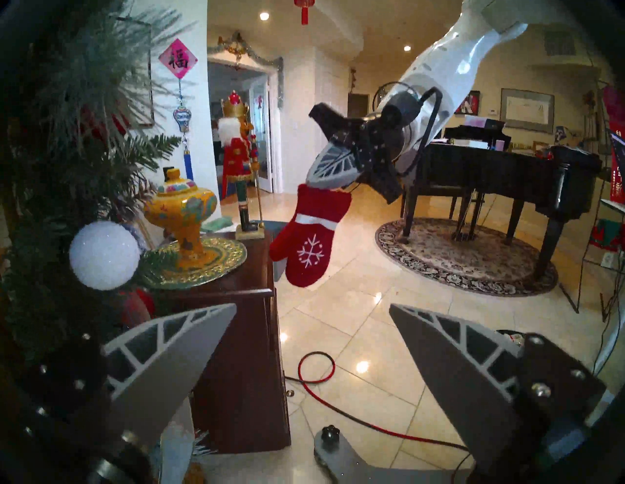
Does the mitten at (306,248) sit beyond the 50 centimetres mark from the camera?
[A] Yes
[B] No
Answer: [B] No
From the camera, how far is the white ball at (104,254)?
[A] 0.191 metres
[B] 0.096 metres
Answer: [A] 0.191 metres
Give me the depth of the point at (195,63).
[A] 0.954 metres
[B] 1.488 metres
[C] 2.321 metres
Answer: [B] 1.488 metres
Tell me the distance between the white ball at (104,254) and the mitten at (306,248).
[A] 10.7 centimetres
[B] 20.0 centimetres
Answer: [B] 20.0 centimetres
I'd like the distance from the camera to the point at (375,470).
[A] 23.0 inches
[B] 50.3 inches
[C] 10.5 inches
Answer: [A] 23.0 inches
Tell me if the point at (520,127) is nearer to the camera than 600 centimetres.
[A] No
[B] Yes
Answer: [B] Yes
